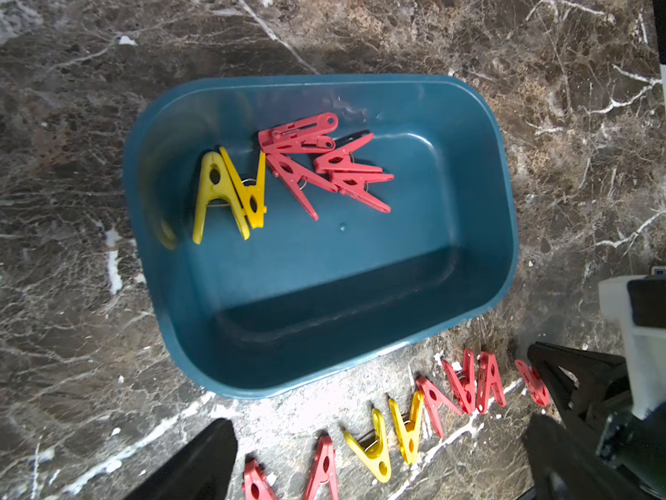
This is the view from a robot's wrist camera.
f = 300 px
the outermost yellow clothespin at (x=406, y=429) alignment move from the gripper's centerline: 26 mm to the right and 160 mm down
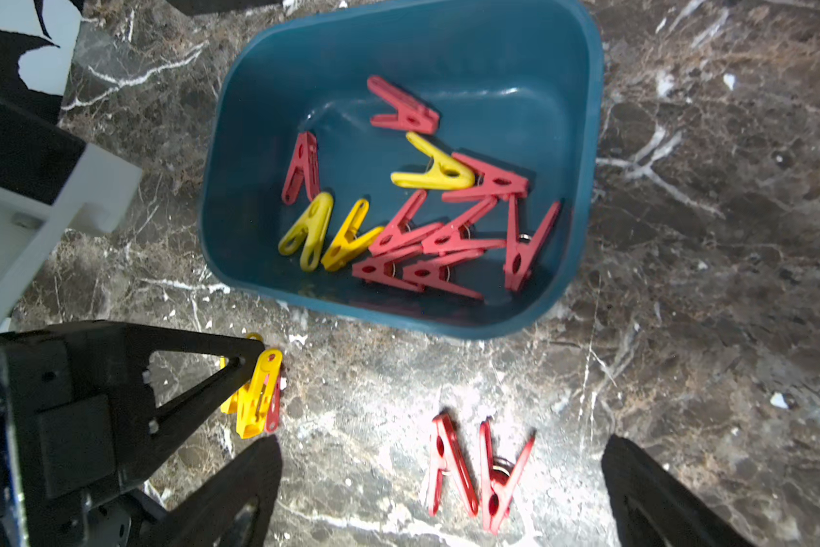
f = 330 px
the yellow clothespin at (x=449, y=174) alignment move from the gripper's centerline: 5 mm to the right and 39 mm up
